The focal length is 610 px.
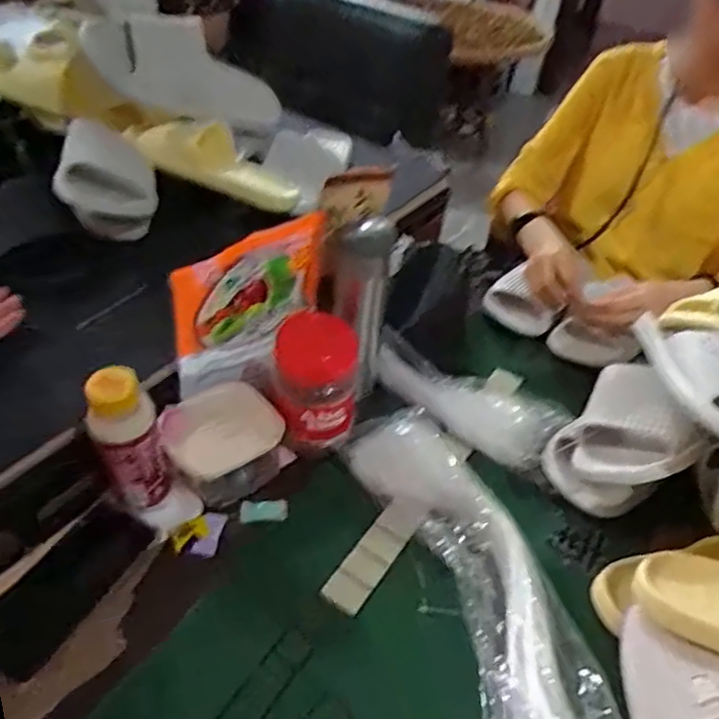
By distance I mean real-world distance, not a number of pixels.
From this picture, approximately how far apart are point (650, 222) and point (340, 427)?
0.675 meters

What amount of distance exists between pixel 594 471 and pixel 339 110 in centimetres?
103.6

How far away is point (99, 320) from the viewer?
66.1cm

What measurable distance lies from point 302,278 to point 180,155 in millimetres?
318

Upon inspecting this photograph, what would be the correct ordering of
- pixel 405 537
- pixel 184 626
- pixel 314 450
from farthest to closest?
pixel 314 450 → pixel 405 537 → pixel 184 626

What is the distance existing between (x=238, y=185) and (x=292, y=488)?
406 millimetres

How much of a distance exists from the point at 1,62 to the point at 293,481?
758 millimetres

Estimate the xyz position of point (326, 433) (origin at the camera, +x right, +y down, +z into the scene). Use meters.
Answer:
(-0.035, 0.080, 0.665)

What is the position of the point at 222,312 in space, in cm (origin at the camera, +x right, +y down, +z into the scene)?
(-13.4, -4.6, 59.8)

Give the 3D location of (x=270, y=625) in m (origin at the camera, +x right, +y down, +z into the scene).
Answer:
(-0.078, 0.235, 0.542)

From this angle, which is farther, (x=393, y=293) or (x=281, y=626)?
(x=393, y=293)

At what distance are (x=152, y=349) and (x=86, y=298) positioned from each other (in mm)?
98

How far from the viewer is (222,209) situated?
2.783 feet

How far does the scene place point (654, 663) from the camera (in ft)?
1.565

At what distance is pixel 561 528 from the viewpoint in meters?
0.631

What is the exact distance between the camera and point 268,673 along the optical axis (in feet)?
1.688

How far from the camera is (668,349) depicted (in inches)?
23.41

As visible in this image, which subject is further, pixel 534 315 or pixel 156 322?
pixel 534 315

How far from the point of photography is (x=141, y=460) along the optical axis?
0.554m

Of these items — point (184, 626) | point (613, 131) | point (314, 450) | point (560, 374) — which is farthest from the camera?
point (613, 131)

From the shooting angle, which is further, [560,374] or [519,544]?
[560,374]

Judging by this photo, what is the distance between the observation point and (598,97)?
100.3 centimetres

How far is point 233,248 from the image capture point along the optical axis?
1.834 ft
